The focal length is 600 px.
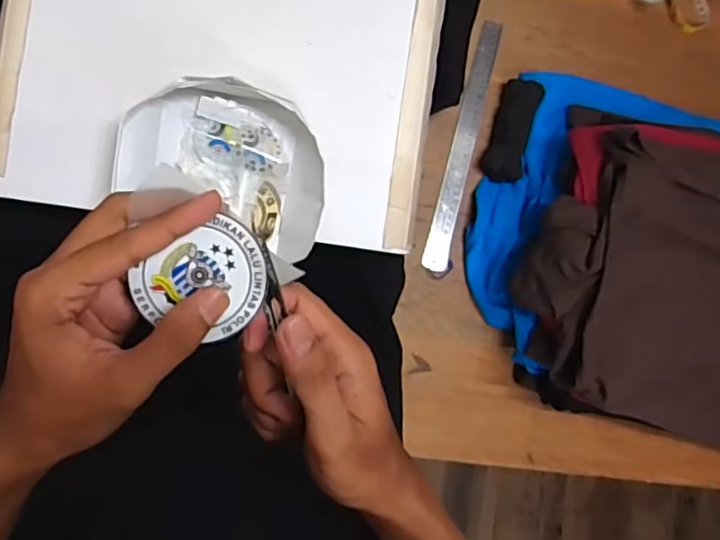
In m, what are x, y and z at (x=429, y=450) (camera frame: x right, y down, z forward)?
(0.079, 0.218, 0.757)

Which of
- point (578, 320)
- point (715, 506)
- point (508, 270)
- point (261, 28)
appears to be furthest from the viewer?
point (715, 506)

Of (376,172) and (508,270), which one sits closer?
(376,172)

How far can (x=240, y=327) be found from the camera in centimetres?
29.6

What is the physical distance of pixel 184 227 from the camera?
0.27m

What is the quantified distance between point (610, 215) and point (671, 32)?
345mm

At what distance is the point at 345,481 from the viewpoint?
0.30 metres

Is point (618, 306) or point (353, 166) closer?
point (353, 166)

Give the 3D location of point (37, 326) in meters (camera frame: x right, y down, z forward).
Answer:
(-0.146, 0.026, 0.257)

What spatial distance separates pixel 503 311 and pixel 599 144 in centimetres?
22.1

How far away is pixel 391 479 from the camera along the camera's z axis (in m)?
0.33

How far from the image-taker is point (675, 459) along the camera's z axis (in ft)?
2.76

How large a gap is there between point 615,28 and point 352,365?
28.18 inches

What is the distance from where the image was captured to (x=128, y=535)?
39.9 cm

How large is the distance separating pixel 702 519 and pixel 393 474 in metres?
1.80

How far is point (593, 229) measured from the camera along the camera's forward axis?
685 mm

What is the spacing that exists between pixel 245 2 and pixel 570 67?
46.2 cm

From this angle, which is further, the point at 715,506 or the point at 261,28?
the point at 715,506

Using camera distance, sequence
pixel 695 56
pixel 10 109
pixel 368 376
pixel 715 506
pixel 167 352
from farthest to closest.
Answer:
pixel 715 506
pixel 695 56
pixel 10 109
pixel 368 376
pixel 167 352

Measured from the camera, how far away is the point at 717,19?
33.83 inches

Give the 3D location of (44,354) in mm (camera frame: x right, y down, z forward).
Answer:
(-145, 39, 261)

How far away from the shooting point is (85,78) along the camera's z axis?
1.683 feet

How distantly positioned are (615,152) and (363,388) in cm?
52.0
